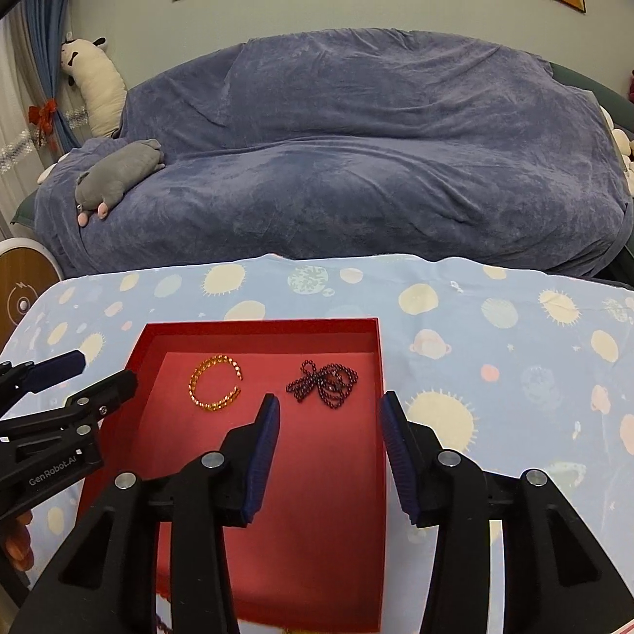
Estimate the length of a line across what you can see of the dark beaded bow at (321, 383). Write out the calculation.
Real size: about 4.9 cm
Endpoints: (298, 379), (351, 389)
Apparent size = sqrt((351 - 298)^2 + (389 - 379)^2) = 54 px
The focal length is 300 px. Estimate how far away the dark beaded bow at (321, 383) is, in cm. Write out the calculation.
Depth = focal length * real size / apparent size = 300 * 4.9 / 54 = 27.2 cm
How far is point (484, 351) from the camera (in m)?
0.277
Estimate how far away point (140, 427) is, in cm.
25.2
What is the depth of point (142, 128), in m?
1.035
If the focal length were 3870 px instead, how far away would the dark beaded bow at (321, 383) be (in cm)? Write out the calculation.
Depth = focal length * real size / apparent size = 3870 * 4.9 / 54 = 351.2 cm
